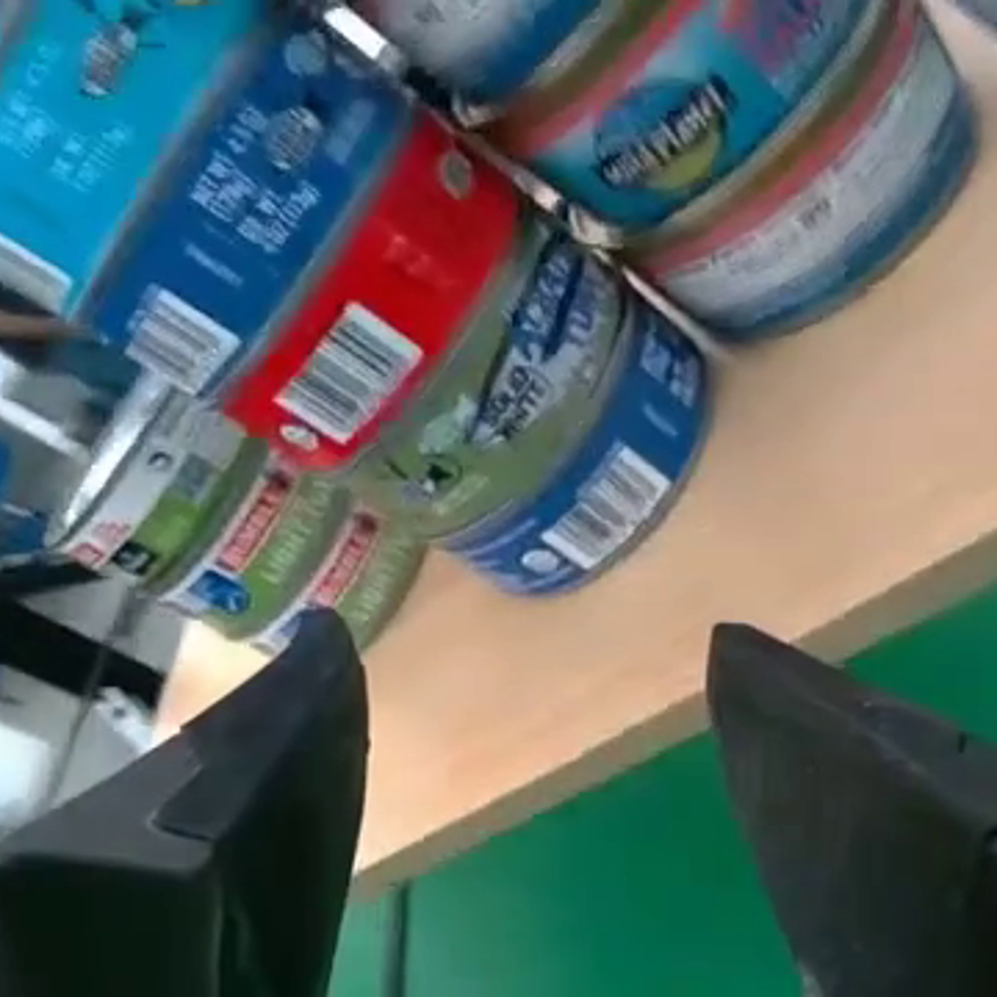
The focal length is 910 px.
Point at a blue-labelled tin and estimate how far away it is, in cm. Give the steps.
Pixel: (275, 170)
Endpoints: (146, 364), (359, 57)
Span in the image = sqrt((359 - 146)^2 + (364 - 57)^2) = 374 px
Real span: about 7.5 cm
Distance = focal length * real span / span in the image = 910 * 7.5 / 374 = 18.2 cm
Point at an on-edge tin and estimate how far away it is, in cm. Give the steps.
Pixel: (505, 411)
Endpoints: (412, 530), (602, 264)
Span in the image = sqrt((602 - 412)^2 + (530 - 264)^2) = 327 px
Real span: about 7.6 cm
Distance = focal length * real span / span in the image = 910 * 7.6 / 327 = 21.1 cm
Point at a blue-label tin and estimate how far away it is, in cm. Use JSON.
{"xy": [117, 67], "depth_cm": 15.5}
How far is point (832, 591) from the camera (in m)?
0.169
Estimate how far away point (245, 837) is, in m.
0.065
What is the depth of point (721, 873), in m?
0.333
